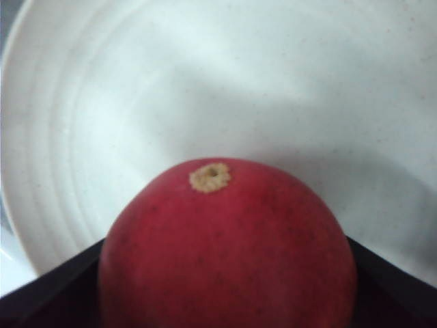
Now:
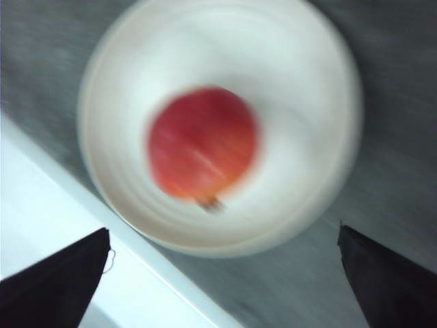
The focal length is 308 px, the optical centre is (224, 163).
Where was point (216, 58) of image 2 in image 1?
[232, 69]
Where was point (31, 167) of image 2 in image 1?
out of view
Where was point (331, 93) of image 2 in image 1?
out of view
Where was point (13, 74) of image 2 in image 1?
out of view
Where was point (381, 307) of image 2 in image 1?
on the gripper
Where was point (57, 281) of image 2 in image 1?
on the gripper
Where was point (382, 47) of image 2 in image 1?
out of view
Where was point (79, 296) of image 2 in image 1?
on the gripper
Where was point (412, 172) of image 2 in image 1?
out of view
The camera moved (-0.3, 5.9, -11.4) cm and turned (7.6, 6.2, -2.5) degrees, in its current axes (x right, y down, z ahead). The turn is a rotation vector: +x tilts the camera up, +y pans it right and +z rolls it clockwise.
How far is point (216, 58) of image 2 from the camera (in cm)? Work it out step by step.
Match in image 1: (232, 69)
Lens distortion: small
Without the rotation = (232, 69) rotated by (-7.6, -6.2, 2.5) degrees = (202, 112)
Shift in y = 112 − 58 = 54 px
Pixels from centre = 112 − 163 = -51 px
Depth = (focal length × move down − pixels from centre × move ahead) ÷ shift = (308 × 5.9 − (-51) × (-11.4)) ÷ 54 = (1817.2 − 581.4) ÷ 54 = 1235.8 ÷ 54 = 22.9 cm
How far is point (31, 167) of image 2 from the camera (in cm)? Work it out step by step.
Match in image 1: out of view, so can't triangulate
Depth by eye ≈ 28.6 cm
